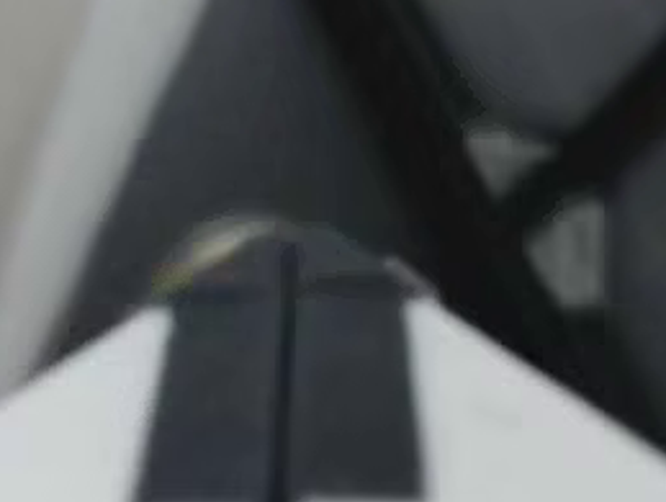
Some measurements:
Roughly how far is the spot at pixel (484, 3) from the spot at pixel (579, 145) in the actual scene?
~7.8cm
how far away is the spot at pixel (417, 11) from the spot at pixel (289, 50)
~7.5cm
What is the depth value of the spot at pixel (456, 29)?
~70.0cm
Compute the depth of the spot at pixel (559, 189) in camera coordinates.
~66.0cm
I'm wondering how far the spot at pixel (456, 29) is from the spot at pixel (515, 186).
~7.9cm
